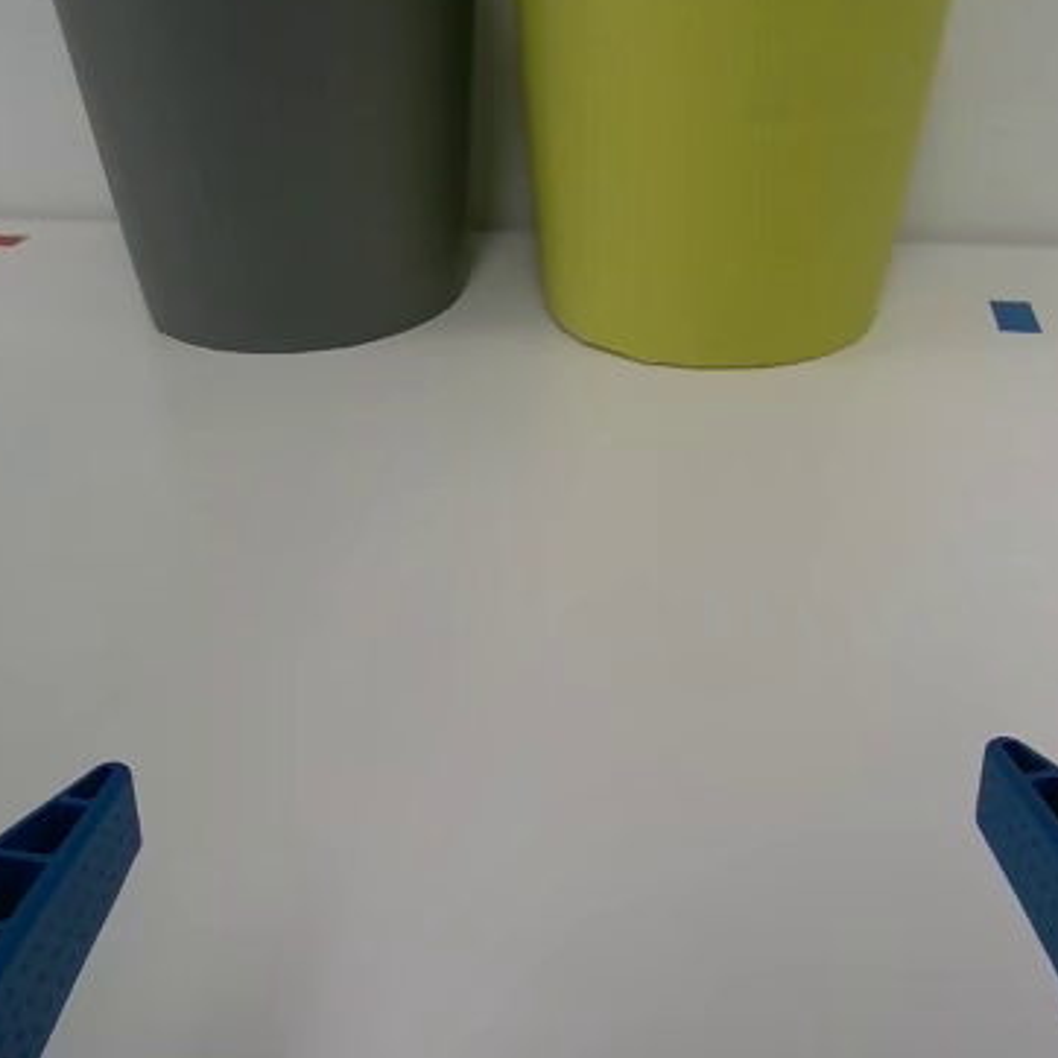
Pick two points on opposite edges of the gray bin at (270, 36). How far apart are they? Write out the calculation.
True size ≈ 16.5 cm
Opposite edges: (71, 56), (469, 56)
Size in pixels = 469 - 71 = 398 px
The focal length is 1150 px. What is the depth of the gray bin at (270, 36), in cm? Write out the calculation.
Distance = focal length * true size / size in pixels = 1150 * 16.5 / 398 = 47.7 cm
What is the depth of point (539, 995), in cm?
23.1
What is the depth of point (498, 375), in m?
0.489
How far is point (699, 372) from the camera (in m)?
0.488
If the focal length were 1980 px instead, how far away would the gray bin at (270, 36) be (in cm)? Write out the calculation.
Distance = focal length * true size / size in pixels = 1980 * 16.5 / 398 = 82.1 cm
